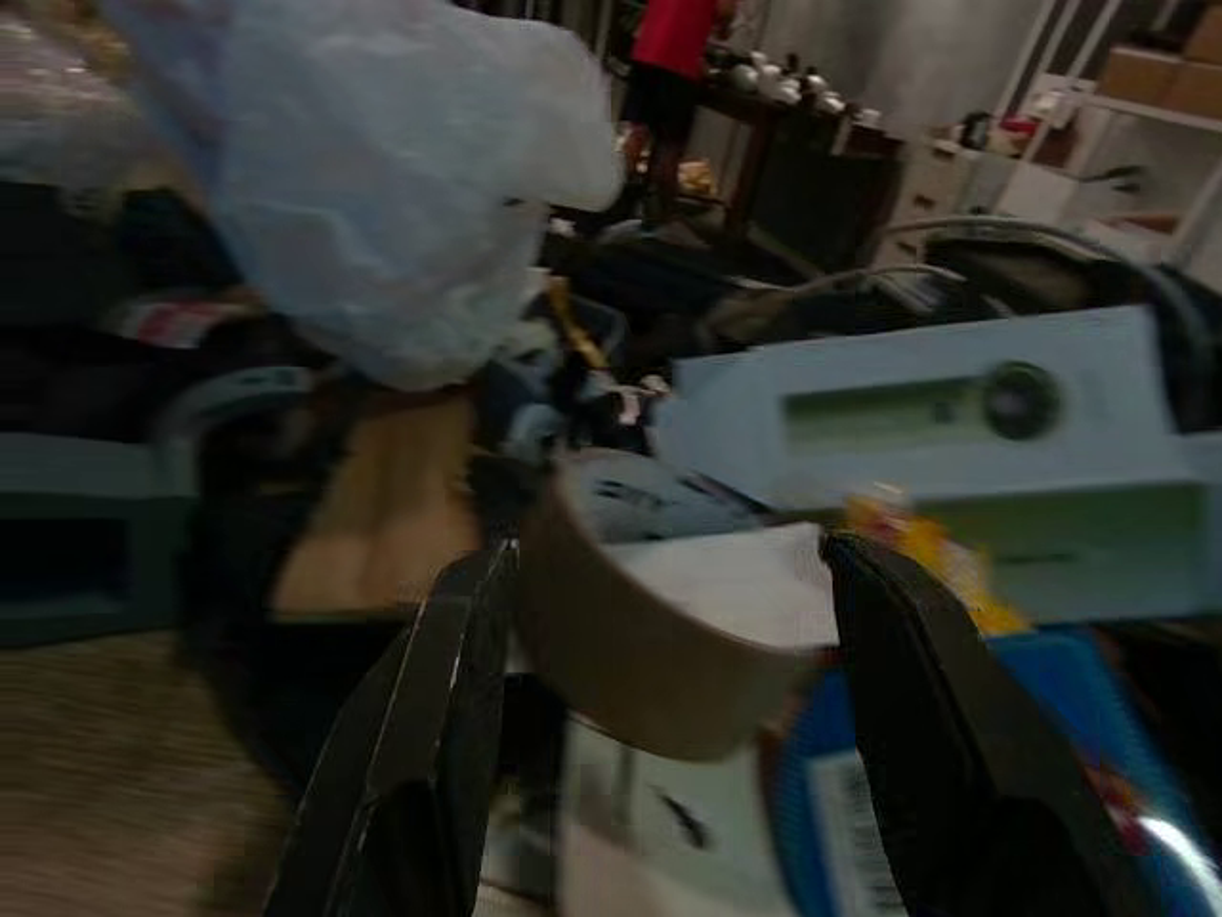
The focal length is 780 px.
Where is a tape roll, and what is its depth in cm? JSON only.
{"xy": [650, 631], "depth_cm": 16.8}
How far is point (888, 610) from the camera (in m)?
0.087
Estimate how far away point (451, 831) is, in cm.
7.2
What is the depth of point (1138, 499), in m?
0.238
